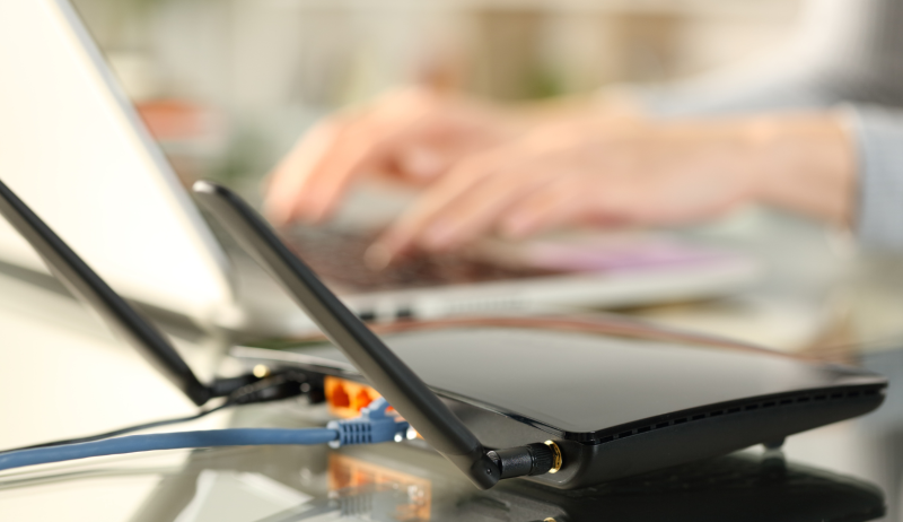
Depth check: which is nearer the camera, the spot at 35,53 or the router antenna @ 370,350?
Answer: router antenna @ 370,350
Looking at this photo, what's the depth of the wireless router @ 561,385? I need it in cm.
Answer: 45.4
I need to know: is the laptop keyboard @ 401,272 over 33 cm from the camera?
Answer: Yes
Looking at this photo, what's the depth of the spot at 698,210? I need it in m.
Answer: 1.042
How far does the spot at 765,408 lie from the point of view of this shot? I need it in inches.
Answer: 17.9
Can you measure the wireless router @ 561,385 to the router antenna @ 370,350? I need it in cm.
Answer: 8.4
